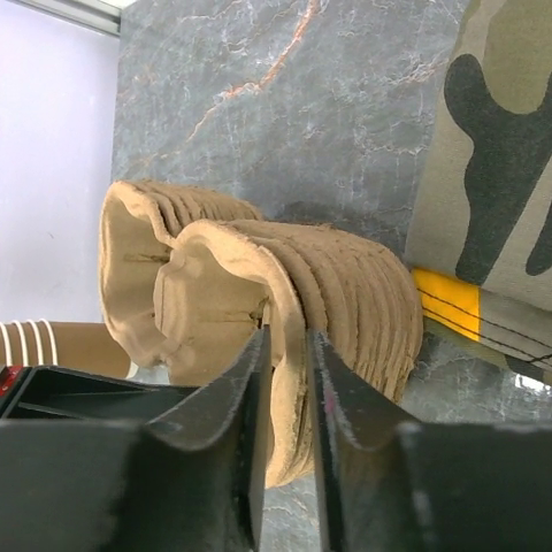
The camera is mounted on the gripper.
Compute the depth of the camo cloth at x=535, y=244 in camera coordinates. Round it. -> 6 inches.
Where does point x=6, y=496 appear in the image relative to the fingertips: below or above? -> Below.
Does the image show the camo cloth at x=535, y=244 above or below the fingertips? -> Above.
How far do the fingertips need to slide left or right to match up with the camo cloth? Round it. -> Right 4 inches.
